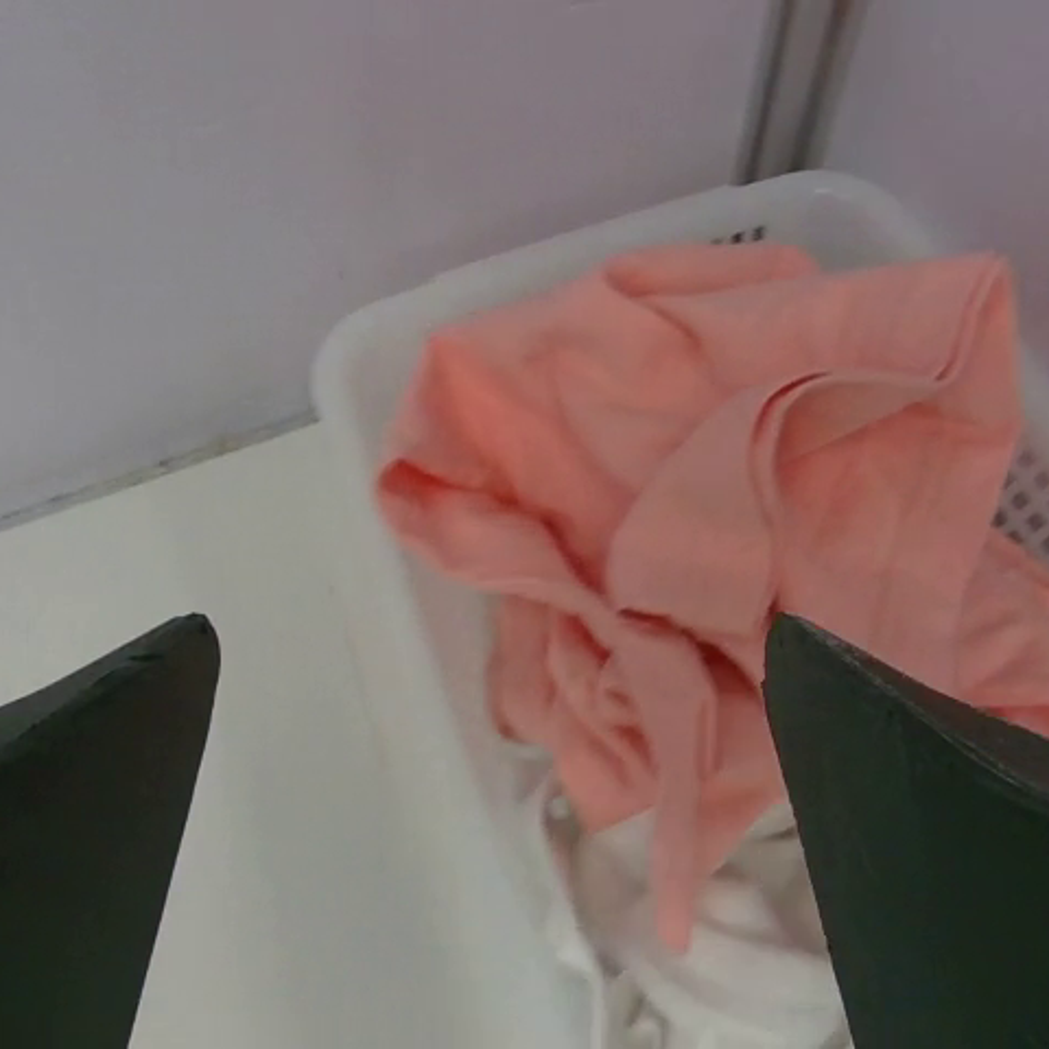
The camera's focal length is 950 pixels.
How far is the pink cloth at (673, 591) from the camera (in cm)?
32.2
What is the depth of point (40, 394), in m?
0.431
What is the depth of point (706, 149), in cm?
45.3
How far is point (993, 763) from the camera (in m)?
0.086
